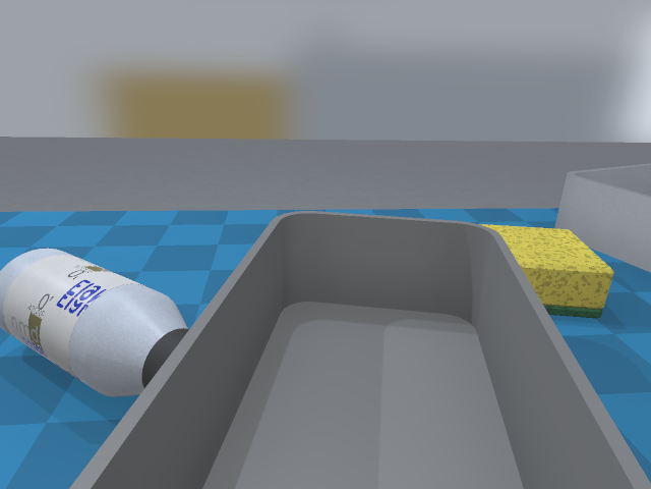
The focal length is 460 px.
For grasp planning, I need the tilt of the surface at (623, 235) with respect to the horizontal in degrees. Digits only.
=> 90
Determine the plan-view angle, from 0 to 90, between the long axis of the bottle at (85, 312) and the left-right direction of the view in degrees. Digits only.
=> 33
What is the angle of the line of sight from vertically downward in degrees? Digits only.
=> 68
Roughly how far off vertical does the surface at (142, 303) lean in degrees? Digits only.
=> 63
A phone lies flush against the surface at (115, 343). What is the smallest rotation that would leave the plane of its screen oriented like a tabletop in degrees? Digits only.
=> 56
